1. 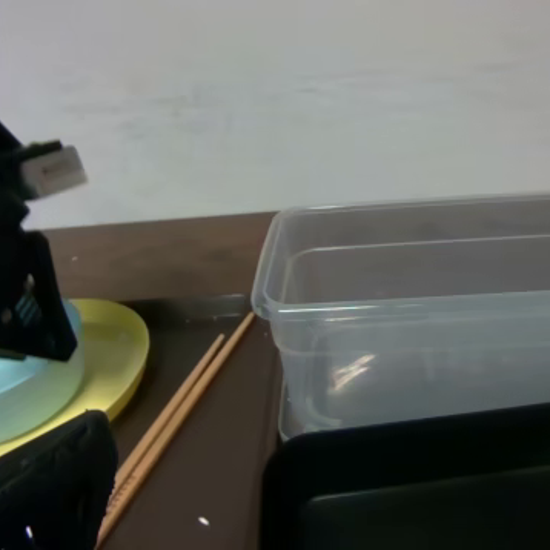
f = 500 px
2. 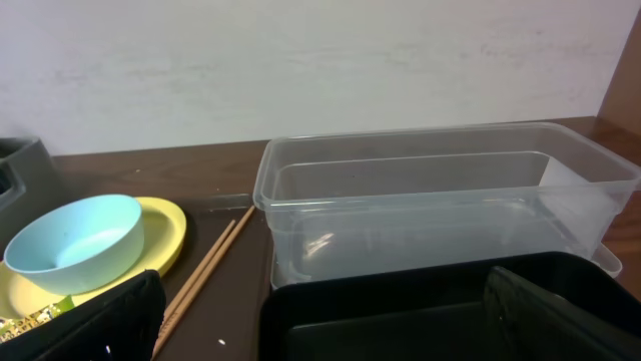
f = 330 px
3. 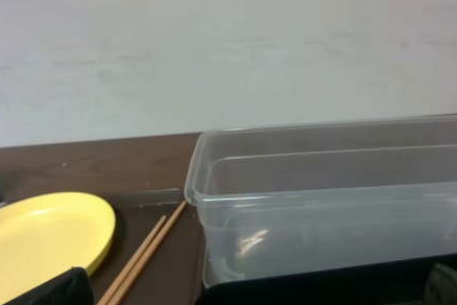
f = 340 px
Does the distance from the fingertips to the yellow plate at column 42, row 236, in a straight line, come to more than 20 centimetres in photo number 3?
Yes.

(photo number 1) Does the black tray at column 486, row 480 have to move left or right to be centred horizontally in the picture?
left

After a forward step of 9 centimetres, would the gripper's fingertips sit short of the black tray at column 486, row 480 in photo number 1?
Yes.

